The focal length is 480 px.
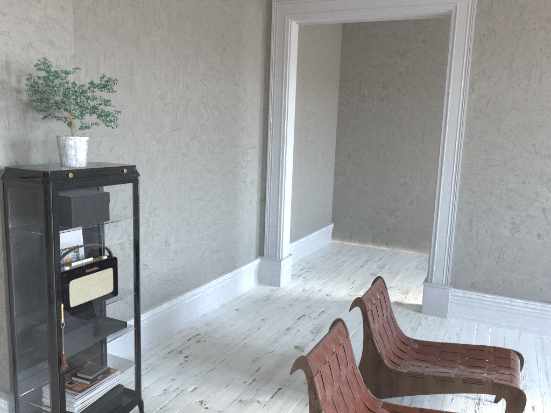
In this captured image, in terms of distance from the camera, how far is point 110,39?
9.99ft

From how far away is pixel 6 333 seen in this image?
2.38 meters

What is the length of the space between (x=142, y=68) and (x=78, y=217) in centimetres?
153

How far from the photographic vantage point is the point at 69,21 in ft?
8.29

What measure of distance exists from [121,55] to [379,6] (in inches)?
95.6

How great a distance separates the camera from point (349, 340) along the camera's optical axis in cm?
249

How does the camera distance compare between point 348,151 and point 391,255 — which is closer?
point 391,255

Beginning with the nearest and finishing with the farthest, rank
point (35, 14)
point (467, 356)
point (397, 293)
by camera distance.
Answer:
point (35, 14)
point (467, 356)
point (397, 293)

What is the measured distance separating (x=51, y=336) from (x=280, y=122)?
328 cm

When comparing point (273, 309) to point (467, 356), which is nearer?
point (467, 356)

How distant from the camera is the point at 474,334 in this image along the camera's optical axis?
13.5 ft

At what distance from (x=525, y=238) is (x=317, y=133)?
10.4ft

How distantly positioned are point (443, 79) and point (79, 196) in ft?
18.0

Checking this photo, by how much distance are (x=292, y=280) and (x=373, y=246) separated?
2.16 meters

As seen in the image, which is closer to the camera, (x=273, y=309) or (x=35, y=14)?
(x=35, y=14)

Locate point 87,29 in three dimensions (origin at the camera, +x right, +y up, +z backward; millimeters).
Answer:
(-1258, 1072, -2882)

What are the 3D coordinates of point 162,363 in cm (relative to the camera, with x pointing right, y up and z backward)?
(-95, -112, -340)

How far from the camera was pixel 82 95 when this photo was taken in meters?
2.14

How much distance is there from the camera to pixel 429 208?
6.76m

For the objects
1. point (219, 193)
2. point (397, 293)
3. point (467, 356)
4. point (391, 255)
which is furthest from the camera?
point (391, 255)

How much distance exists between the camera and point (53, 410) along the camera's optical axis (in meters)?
2.20

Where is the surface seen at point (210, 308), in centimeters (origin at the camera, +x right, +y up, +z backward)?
(-80, -94, -442)

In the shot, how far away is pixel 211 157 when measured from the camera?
13.9 feet
